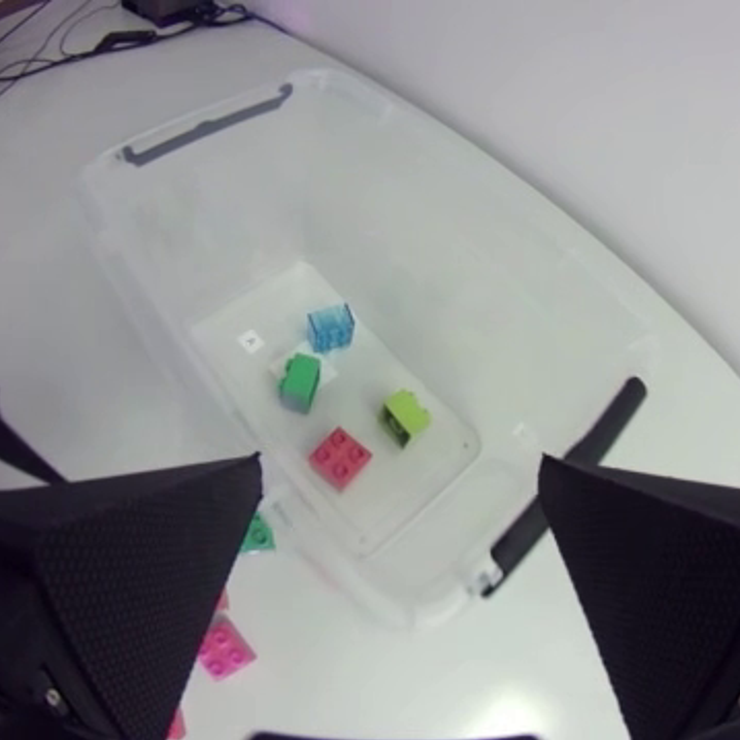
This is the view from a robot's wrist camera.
Input: How far apart, point to point, are the black latch handle at x=607, y=423 and the red brick at x=339, y=454? I need it in inches.
Output: ~7.4 inches
Input: Could you tell me the width of the red brick? I need it in inches.
Output: ~1.3 inches
Input: Which one's further back, the black latch handle or the container?
Output: the container
